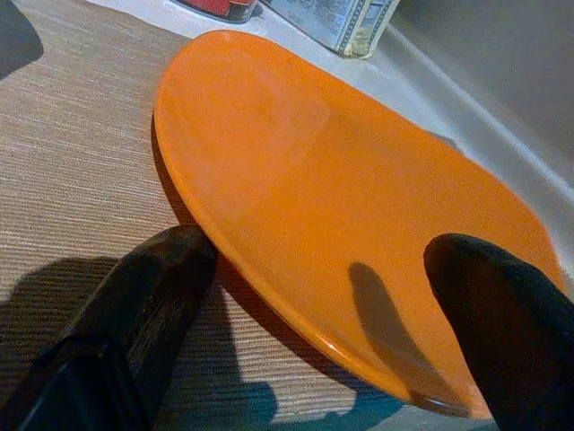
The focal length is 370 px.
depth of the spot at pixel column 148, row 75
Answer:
roughly 173 mm
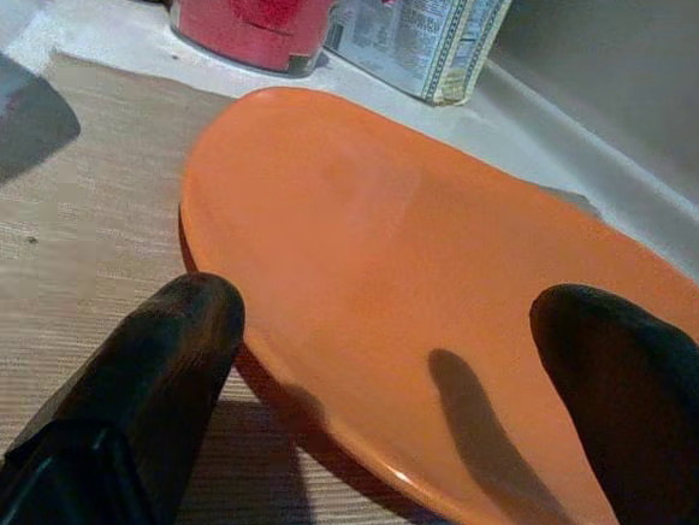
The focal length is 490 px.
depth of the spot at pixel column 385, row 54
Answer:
roughly 401 mm
